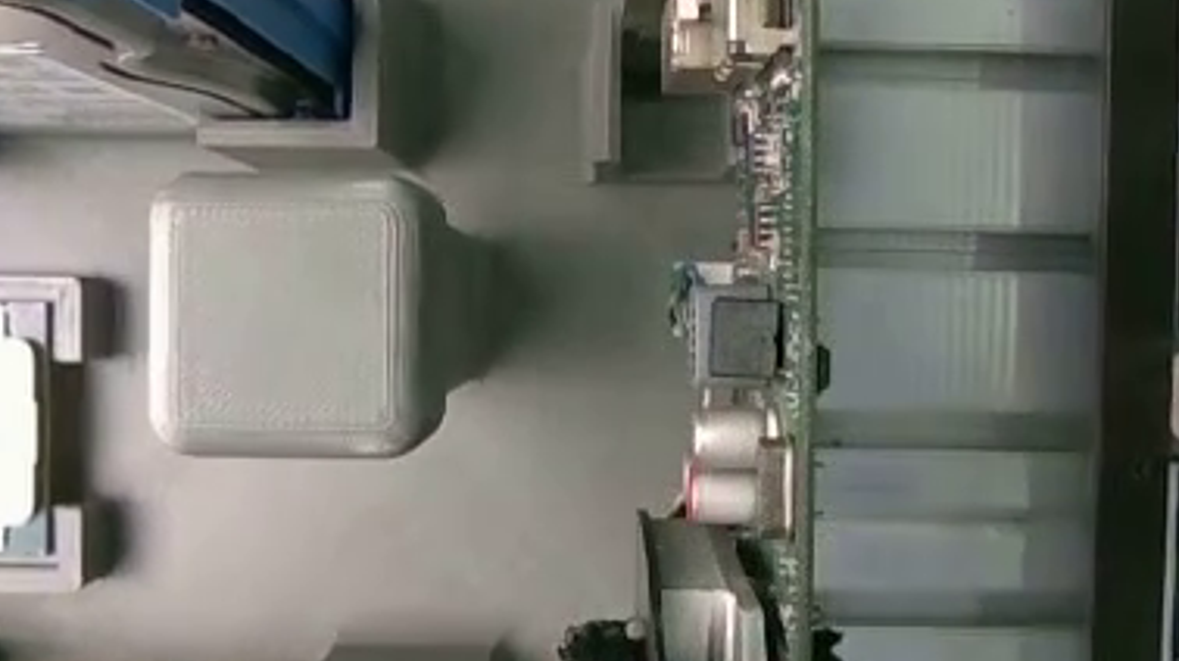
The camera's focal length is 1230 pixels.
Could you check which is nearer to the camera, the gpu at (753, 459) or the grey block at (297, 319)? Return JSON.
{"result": "grey block"}

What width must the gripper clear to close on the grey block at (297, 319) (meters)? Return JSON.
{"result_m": 0.028}

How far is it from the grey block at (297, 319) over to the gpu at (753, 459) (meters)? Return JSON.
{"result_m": 0.055}

